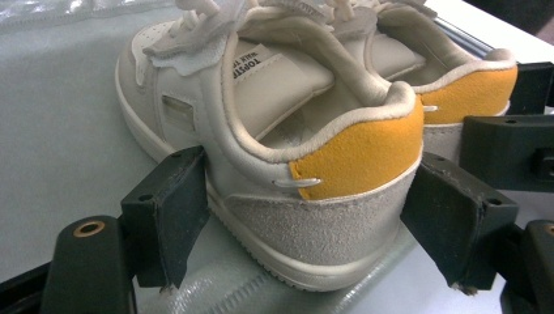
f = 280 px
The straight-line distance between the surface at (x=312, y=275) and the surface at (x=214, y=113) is 6.3 cm.
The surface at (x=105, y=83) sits 16.2 cm from the camera.
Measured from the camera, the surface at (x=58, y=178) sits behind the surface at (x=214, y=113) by 4.6 cm.
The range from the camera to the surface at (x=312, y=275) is 9.7 cm.
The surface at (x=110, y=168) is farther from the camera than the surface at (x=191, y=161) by 4.6 cm.
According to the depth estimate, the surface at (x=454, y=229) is 6.9 cm from the camera.
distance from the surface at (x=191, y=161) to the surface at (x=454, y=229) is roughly 7.1 cm
